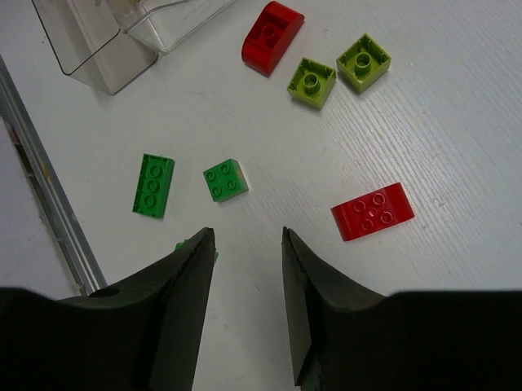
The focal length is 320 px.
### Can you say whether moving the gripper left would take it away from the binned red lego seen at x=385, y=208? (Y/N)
Y

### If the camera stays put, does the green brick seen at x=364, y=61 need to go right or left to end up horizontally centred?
left

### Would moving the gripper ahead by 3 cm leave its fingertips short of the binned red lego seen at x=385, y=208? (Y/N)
Y

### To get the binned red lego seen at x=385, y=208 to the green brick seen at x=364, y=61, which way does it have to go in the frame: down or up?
up

